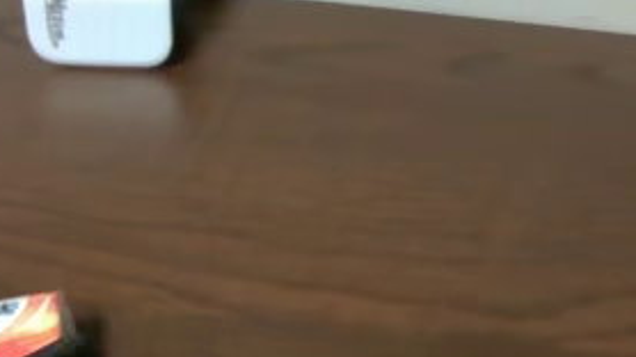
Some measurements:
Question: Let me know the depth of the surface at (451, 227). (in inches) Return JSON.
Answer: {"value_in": 15.0}

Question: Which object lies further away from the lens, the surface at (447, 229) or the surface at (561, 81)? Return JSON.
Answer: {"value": "surface at (561, 81)"}

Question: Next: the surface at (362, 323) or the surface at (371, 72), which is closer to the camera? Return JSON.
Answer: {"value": "surface at (362, 323)"}

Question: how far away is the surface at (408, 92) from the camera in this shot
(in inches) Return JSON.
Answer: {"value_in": 19.5}

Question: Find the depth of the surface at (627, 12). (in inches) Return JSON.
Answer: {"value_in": 22.3}

